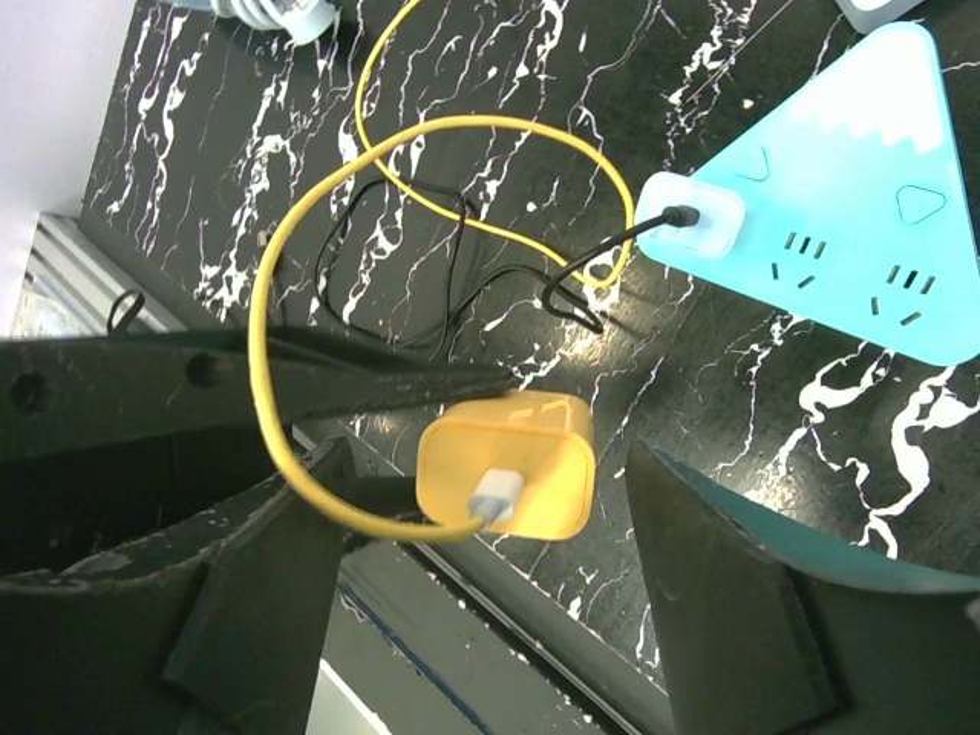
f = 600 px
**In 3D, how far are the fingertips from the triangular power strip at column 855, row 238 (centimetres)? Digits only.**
19.4

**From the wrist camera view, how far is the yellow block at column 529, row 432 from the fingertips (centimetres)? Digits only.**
1.4

